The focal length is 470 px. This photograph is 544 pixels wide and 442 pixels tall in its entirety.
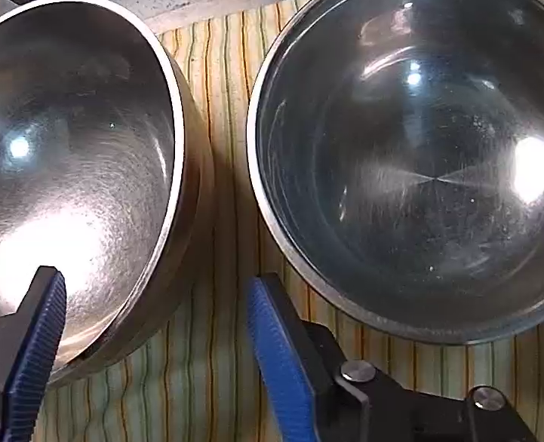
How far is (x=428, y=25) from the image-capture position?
0.136 m

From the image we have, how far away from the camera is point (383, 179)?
15.5 cm

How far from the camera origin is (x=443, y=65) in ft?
0.472

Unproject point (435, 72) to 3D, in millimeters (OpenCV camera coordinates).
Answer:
(58, -47, 145)

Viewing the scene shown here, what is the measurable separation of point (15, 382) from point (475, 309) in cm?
10.7

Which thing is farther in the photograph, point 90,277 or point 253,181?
point 90,277

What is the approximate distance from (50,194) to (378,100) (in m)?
0.133

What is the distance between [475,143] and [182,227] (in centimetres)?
10.3

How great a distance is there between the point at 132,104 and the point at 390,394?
136 millimetres

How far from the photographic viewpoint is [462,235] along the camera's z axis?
144 mm

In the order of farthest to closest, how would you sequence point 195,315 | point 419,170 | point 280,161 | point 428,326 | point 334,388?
1. point 195,315
2. point 419,170
3. point 280,161
4. point 428,326
5. point 334,388

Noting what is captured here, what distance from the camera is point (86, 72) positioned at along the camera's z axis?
16.5cm

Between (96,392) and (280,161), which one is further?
(96,392)

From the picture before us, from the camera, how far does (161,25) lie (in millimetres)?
252

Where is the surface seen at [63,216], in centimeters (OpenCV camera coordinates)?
(-8.3, -0.1, 17.4)

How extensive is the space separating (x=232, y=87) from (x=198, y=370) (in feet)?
0.392

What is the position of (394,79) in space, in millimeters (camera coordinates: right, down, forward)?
(43, -45, 147)

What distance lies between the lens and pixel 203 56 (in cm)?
20.9

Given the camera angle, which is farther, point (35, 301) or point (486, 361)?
point (486, 361)

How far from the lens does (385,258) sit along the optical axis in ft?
0.481

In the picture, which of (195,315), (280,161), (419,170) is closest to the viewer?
(280,161)

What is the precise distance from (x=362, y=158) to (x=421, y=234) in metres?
0.032

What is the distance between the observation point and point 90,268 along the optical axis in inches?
6.63
